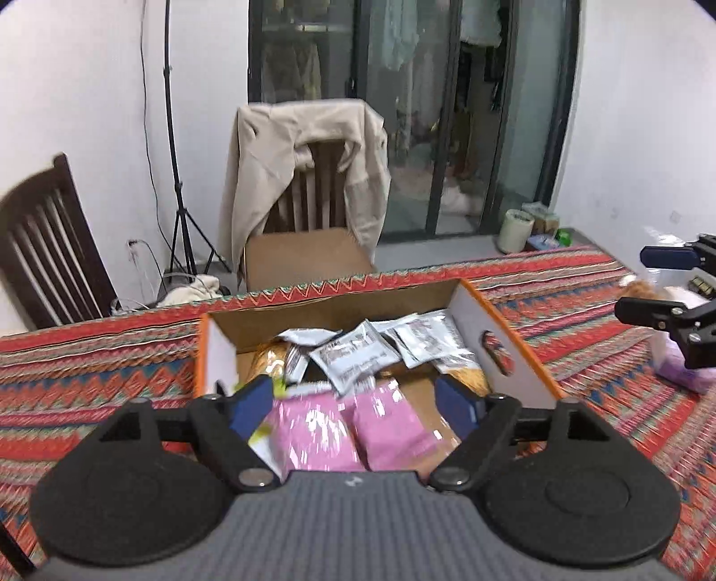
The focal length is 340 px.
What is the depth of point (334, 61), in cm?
150.0
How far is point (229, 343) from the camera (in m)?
0.376
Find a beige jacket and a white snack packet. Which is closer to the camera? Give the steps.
Beige jacket: at (272, 136), depth: about 92.9 cm
White snack packet: at (359, 354), depth: about 36.4 cm
Compare the depths: 36.4 < 92.9
Closer: white snack packet
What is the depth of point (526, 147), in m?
2.086
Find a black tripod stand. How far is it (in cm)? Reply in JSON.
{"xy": [182, 212], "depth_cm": 142.5}
